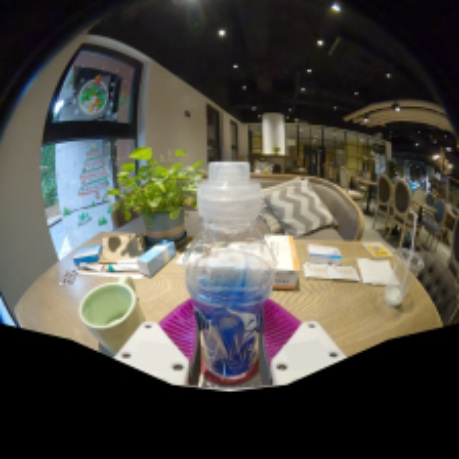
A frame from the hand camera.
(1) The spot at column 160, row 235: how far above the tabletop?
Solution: 1.7 inches
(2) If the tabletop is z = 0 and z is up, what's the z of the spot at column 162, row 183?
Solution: 7.5 inches
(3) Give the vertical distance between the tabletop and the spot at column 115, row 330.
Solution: 2.9 inches
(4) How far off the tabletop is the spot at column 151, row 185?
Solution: 7.4 inches
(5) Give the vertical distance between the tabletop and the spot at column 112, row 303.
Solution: 1.8 inches
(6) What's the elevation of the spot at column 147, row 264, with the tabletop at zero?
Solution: 1.3 inches
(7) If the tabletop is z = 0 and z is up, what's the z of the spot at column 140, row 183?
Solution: 7.6 inches
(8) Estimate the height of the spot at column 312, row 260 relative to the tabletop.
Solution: 0.0 inches
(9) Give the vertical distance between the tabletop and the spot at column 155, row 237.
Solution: 1.5 inches
